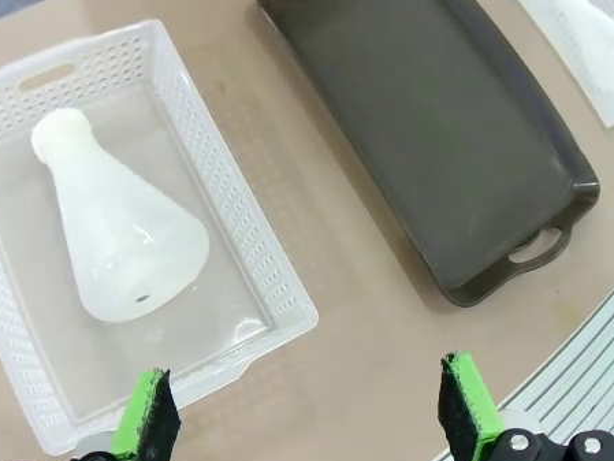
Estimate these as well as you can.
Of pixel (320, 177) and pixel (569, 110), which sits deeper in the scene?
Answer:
Pixel (569, 110), it's more distant.
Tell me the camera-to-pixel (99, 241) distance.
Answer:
30.6 cm from the camera.
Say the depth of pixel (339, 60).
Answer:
It's 50.8 cm away.
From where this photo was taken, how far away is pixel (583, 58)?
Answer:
Somewhere near 59.3 cm.
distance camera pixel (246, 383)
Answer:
Around 39.1 cm.
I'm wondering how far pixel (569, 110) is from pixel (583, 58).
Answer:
They're about 8.4 cm apart.
